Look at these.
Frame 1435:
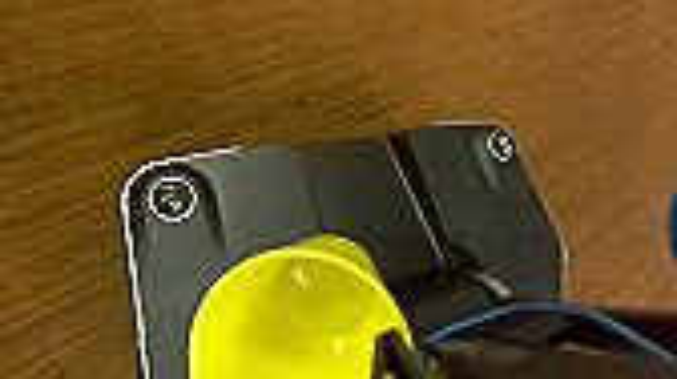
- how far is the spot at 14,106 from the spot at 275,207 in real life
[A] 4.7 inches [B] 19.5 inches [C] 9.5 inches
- [B]
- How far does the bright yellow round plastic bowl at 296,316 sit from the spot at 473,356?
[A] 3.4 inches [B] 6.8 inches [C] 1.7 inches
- [A]
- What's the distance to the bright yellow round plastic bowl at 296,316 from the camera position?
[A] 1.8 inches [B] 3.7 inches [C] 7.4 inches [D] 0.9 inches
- [C]
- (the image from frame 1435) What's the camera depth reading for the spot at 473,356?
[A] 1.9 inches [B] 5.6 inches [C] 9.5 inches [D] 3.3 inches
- [B]
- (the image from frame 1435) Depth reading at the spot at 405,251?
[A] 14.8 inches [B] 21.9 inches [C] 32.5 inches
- [B]
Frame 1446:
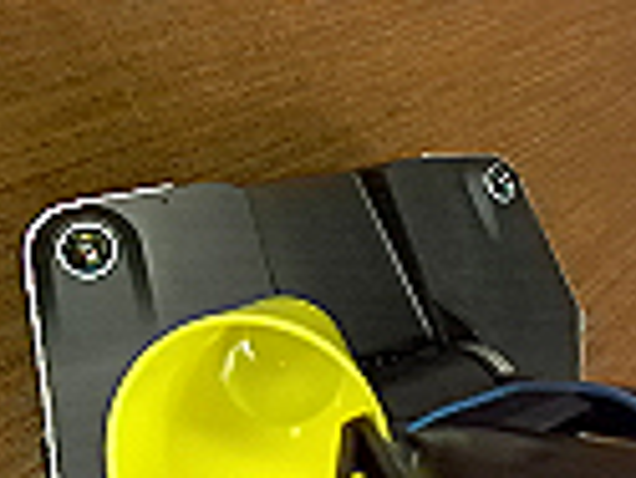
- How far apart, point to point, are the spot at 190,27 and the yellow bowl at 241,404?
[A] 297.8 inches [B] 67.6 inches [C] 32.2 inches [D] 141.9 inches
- [C]
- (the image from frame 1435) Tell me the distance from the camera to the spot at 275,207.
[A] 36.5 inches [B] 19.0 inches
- [B]
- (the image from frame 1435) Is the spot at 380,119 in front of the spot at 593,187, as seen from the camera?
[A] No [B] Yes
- [B]
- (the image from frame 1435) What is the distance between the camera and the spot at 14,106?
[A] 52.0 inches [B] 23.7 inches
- [B]
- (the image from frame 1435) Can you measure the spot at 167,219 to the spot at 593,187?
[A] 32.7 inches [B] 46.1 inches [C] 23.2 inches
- [B]
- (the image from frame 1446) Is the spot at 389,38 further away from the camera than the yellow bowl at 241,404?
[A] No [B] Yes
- [B]
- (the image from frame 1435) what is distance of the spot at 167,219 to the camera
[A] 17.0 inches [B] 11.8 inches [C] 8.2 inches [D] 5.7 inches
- [A]
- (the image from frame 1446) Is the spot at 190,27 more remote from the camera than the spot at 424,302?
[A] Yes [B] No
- [A]
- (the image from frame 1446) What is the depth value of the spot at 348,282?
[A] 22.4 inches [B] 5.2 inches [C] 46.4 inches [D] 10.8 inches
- [A]
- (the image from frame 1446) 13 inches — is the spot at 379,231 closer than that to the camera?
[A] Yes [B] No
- [B]
